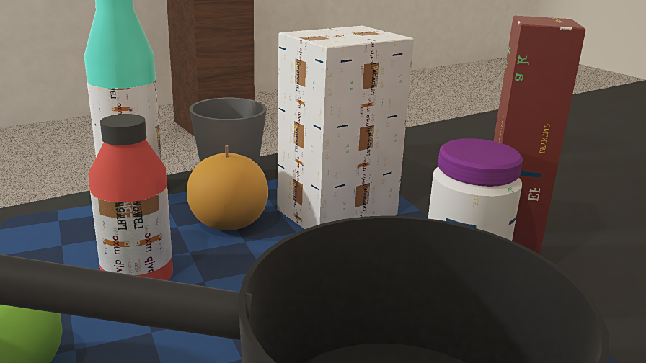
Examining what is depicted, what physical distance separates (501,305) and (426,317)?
52 millimetres

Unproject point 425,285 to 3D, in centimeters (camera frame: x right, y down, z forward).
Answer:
(6.4, 6.5, 38.2)

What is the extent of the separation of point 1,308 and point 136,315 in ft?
0.359

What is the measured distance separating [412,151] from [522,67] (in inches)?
12.83

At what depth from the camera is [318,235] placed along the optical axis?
35.5 centimetres

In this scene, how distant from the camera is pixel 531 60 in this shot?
42.3 cm

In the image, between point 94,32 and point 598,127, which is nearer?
point 94,32

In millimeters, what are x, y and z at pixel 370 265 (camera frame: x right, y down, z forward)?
(29, 52, 378)

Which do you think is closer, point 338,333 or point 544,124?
point 338,333

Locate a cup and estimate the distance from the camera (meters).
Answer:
(228, 130), 0.579 meters

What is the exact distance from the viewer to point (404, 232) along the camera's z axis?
14.61 inches

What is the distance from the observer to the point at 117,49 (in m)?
0.525

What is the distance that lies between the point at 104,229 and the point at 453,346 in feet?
0.825

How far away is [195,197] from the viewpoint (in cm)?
51.5

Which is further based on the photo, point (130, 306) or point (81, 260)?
point (81, 260)

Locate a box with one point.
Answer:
(341, 122)

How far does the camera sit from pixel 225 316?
280 millimetres

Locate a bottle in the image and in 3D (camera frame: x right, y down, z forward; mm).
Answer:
(130, 201), at (-132, 14, 422)

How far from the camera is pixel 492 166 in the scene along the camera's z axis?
1.301 ft

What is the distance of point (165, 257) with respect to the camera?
0.458 m
